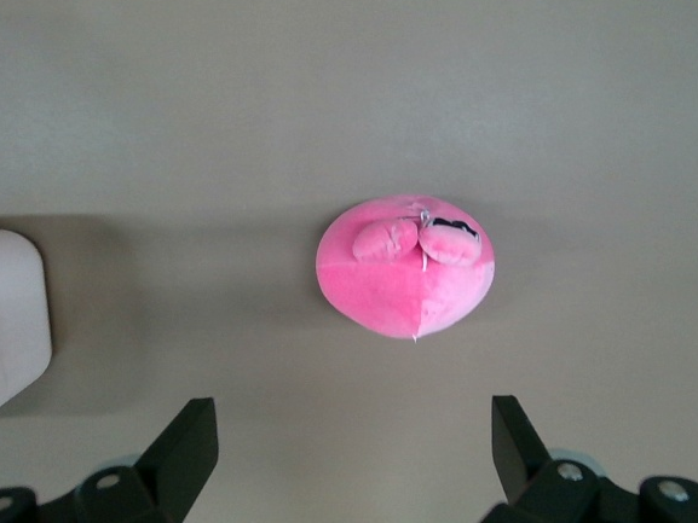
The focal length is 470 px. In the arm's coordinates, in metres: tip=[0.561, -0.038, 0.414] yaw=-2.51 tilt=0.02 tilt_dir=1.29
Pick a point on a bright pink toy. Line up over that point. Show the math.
Bright pink toy: at (404, 266)
Spot straight below the gripper: (376, 261)
Offset right in the image ≈ 0.025 m
Offset up in the image ≈ -0.002 m
Image right, in the arm's axes = (cos(yaw), sin(yaw)) = (cos(-2.51), sin(-2.51)) = (-0.807, -0.590)
Image up, in the arm's axes = (-sin(yaw), cos(yaw)) = (0.590, -0.807)
Move = offset right × image right + offset up × image up = 0.025 × (-0.807, -0.590) + (-0.002) × (0.590, -0.807) = (-0.021, -0.013) m
Goal = tip + move = (0.561, -0.038) + (-0.021, -0.013) = (0.540, -0.051) m
Length of the move = √((-0.021)² + (-0.013)²) = 0.025 m
Lined up before moving (within 0.02 m)? 0.025 ≥ 0.02, so no
